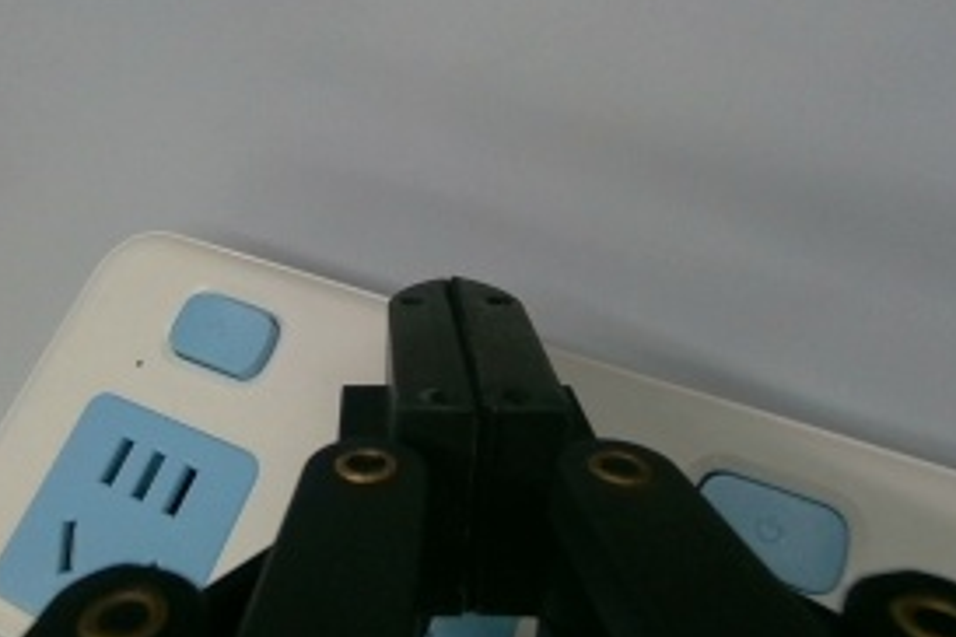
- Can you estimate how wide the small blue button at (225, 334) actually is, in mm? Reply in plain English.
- The small blue button at (225, 334) measures 12 mm across.
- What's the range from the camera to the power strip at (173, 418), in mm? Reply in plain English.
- From where the picture was taken, the power strip at (173, 418) is about 122 mm away.
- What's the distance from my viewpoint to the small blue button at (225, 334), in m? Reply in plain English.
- The depth of the small blue button at (225, 334) is 0.126 m.
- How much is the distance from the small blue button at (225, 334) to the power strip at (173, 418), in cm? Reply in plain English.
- The estimated distance from the power strip at (173, 418) to the small blue button at (225, 334) is 1.6 cm.
